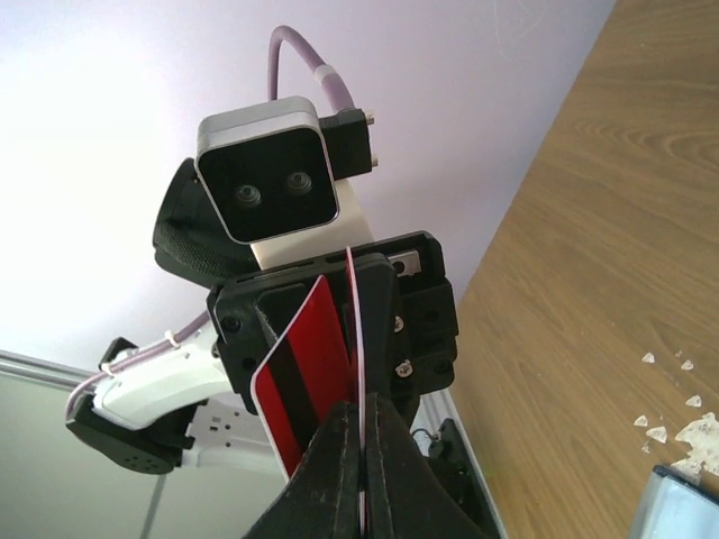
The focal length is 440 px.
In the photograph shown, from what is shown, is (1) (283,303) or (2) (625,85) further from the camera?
(2) (625,85)

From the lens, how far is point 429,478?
0.06 m

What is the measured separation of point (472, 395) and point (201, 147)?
1.818ft

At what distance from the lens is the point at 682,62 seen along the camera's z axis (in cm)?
43.0

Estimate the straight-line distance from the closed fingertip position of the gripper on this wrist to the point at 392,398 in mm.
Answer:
82

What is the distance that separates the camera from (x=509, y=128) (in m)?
0.67

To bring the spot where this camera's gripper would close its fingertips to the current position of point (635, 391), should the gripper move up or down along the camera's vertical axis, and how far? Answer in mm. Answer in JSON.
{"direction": "down", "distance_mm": 68}

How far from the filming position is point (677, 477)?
30.7 centimetres

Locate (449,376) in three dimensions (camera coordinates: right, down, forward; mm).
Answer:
(39, 46, 192)

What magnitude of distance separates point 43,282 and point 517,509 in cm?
74.4

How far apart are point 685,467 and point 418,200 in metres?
0.49

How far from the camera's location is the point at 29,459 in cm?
84.3

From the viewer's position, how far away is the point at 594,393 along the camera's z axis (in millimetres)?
407

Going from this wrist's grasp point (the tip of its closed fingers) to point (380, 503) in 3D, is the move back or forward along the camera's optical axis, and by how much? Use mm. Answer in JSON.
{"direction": "back", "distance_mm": 38}

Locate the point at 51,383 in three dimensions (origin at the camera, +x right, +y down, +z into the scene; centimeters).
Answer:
(-54.7, 19.8, 76.6)

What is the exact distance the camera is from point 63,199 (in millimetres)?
641

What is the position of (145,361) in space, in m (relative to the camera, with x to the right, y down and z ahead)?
(-0.188, 0.078, 0.381)

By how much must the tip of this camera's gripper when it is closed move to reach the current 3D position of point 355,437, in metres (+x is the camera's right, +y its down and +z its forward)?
(-0.001, -0.005, -0.021)

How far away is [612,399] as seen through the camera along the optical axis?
386mm

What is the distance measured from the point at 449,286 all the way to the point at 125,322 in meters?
0.71

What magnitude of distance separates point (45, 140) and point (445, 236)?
0.61 metres

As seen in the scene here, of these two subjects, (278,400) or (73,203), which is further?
(73,203)

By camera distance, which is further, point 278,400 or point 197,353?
point 197,353

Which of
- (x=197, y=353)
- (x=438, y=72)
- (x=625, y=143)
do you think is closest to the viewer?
(x=197, y=353)

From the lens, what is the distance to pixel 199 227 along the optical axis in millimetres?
234

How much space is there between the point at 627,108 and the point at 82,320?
2.768ft

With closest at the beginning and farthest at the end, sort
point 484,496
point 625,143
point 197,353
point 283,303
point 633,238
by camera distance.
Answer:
point 283,303
point 197,353
point 633,238
point 625,143
point 484,496
